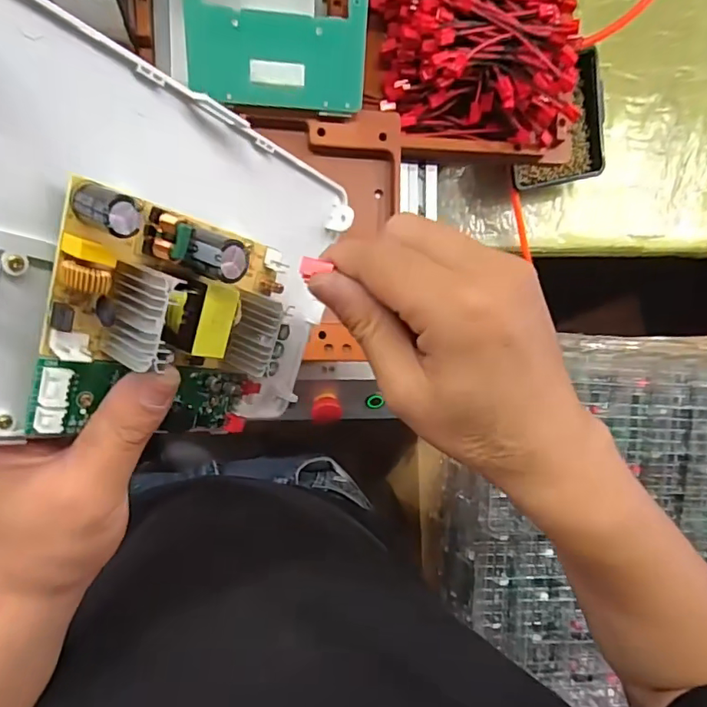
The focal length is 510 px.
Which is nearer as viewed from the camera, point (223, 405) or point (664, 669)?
point (223, 405)

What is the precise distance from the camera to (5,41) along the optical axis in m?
0.153

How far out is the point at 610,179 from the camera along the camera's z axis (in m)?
0.699

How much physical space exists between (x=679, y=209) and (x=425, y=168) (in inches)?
16.37

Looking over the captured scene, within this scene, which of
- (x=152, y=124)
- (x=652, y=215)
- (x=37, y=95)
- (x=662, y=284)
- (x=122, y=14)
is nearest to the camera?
(x=37, y=95)

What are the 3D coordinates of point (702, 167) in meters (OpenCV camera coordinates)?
(0.462, -0.238, 0.729)

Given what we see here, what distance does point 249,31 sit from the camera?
0.396m

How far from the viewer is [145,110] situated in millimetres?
189

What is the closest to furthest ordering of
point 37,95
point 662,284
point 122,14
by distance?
point 37,95 < point 122,14 < point 662,284

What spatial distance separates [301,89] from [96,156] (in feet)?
0.898

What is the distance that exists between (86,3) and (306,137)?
6.78 inches

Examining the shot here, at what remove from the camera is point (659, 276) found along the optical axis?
4.520ft

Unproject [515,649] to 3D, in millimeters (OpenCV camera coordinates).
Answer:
(164, 300, 485)

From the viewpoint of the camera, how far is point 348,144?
43.7 centimetres

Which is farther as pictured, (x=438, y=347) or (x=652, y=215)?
(x=652, y=215)

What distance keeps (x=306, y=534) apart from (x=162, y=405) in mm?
158

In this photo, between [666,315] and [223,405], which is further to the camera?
[666,315]

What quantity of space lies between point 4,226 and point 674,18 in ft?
2.783

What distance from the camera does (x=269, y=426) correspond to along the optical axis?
131.0 centimetres

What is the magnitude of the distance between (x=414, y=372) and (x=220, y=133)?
122 millimetres

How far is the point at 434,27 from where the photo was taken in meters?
0.439

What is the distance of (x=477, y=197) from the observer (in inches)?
26.46

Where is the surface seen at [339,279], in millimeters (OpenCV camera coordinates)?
(-6, -28, 215)
